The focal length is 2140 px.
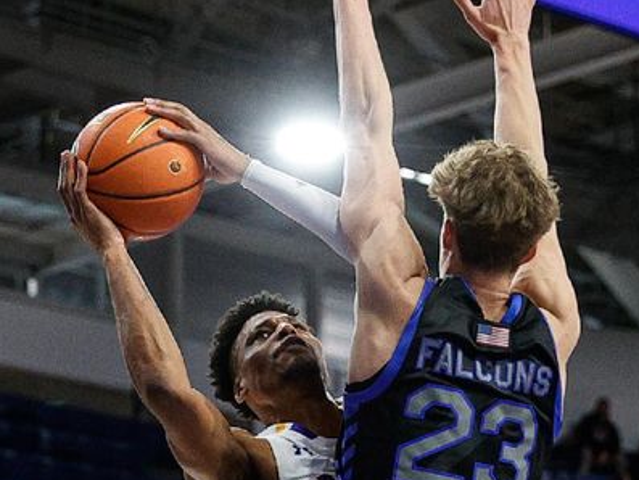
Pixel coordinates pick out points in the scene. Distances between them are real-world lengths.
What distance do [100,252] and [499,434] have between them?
0.89 meters

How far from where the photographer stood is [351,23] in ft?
13.1

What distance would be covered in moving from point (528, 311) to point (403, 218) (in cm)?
28

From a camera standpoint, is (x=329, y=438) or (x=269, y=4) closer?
(x=329, y=438)

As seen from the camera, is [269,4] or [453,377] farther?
[269,4]

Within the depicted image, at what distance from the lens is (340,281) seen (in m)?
23.3

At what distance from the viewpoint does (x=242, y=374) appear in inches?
170

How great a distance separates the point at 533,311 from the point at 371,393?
0.36m

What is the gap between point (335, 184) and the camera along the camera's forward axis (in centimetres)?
1933

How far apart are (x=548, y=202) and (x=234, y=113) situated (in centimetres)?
1360

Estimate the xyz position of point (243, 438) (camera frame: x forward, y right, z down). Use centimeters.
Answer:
(412, -15, 38)

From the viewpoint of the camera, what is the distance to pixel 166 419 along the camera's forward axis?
4.00 m

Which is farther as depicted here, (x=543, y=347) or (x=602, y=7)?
(x=602, y=7)

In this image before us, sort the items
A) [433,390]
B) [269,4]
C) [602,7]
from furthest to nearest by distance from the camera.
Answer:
[269,4] → [602,7] → [433,390]

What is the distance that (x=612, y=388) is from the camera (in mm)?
24317

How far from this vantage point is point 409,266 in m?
3.79

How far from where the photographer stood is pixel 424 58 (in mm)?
19037

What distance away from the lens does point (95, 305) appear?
21.6 meters

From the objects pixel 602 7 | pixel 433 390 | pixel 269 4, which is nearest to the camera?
pixel 433 390

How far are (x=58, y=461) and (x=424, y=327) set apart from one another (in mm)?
14884

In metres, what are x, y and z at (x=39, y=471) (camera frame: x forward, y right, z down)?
(17.89, -2.35, 1.94)

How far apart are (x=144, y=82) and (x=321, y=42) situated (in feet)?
5.54

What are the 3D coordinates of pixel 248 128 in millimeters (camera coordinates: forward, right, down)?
(17518, -579, -914)
